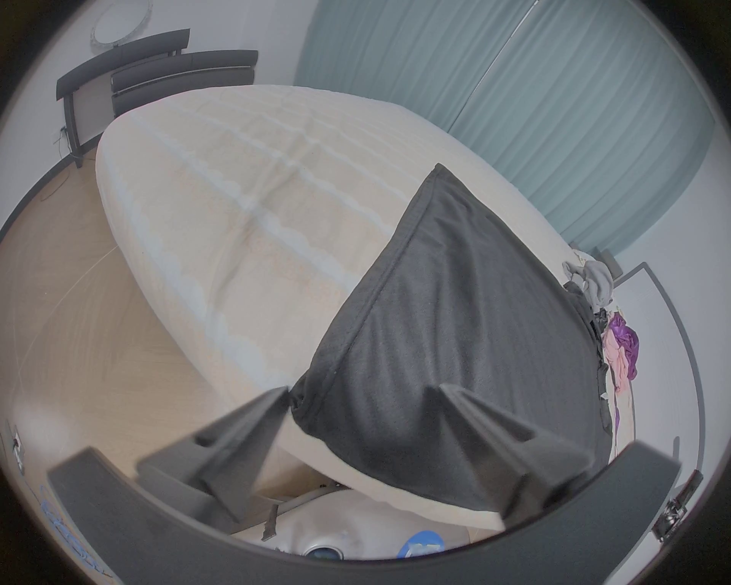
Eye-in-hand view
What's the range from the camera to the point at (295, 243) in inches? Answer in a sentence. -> Seen from the camera, the point at (295, 243) lies at a depth of 5.3 in.
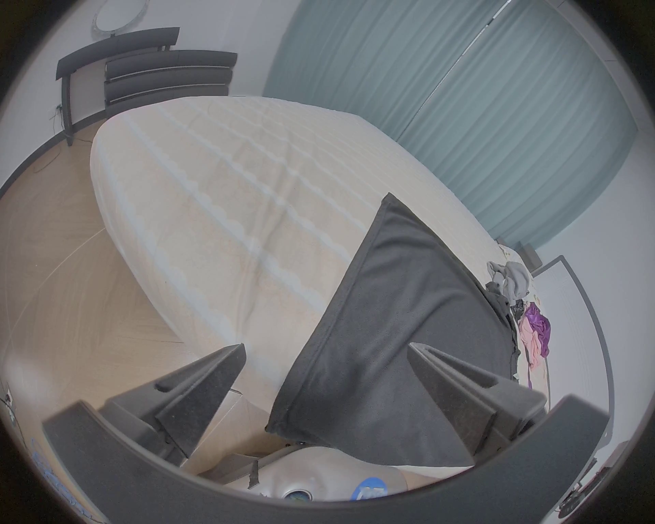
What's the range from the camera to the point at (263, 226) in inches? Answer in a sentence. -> Seen from the camera, the point at (263, 226) lies at a depth of 7.6 in.
